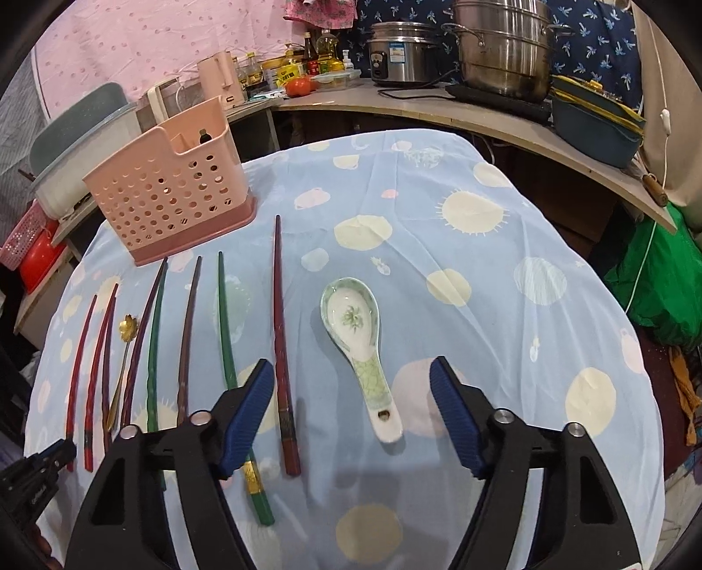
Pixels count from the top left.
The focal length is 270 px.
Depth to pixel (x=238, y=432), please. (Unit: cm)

about 7.1 cm

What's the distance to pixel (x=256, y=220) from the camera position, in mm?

about 282 mm

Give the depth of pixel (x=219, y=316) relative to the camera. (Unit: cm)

about 20.4 cm

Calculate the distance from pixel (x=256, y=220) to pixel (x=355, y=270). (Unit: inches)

about 5.7 in

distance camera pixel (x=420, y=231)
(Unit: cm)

about 23.2 cm

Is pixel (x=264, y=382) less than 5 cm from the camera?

no

